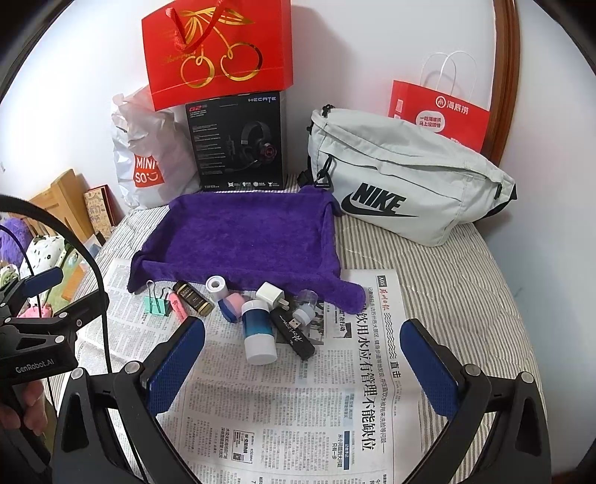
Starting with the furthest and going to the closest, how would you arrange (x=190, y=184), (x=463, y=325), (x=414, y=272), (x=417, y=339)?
1. (x=190, y=184)
2. (x=414, y=272)
3. (x=463, y=325)
4. (x=417, y=339)

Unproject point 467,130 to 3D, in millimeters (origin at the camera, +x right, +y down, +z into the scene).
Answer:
(371, -280, 361)

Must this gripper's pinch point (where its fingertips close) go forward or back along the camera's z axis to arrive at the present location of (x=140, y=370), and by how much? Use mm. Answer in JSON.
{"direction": "back", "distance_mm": 70}

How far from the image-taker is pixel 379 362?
245mm

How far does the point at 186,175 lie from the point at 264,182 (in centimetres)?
19.4

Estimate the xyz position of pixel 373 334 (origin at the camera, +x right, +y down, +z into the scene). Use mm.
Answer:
(90, 105, 273)

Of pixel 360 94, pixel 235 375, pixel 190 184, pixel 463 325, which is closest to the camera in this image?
pixel 235 375

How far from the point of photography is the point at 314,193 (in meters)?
0.437

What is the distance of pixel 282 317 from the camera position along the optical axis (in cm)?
28.5

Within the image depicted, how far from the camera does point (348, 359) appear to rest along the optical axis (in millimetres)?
253

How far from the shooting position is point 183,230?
0.417 metres

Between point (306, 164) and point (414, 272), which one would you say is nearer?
point (414, 272)

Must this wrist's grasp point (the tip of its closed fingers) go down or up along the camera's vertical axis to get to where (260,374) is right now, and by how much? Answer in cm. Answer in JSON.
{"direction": "down", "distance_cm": 10.5}

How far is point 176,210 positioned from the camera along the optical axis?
0.426 m

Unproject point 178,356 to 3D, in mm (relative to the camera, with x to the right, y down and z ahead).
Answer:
(-51, 42, 78)

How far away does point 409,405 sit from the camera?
0.201 meters

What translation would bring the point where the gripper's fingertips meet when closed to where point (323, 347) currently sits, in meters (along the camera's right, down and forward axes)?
(0.024, 0.079, 0.136)

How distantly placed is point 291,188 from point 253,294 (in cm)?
30.3

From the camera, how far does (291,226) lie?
1.371ft

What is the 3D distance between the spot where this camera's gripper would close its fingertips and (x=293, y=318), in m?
0.166

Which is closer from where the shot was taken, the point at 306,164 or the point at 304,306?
the point at 304,306

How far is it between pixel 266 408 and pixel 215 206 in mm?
395

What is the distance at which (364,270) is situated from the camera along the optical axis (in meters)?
0.345

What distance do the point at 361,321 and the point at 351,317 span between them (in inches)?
0.57

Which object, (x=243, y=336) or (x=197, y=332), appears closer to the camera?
(x=197, y=332)

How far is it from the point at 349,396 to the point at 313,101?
557mm

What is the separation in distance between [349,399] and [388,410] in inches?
2.00
